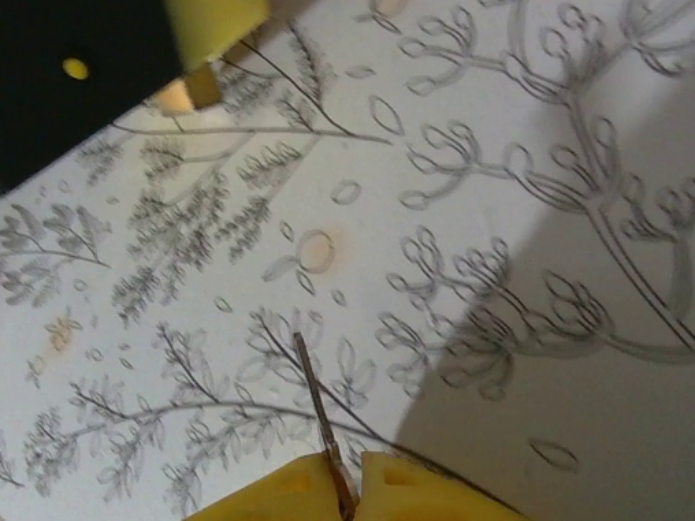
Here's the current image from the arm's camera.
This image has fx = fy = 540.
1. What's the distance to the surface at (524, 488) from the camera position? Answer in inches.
3.2
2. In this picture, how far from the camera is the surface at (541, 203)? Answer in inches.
3.5
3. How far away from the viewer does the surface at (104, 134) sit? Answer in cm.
16.6
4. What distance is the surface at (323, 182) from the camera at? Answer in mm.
115
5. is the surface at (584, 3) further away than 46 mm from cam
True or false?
true
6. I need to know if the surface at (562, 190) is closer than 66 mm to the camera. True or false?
false
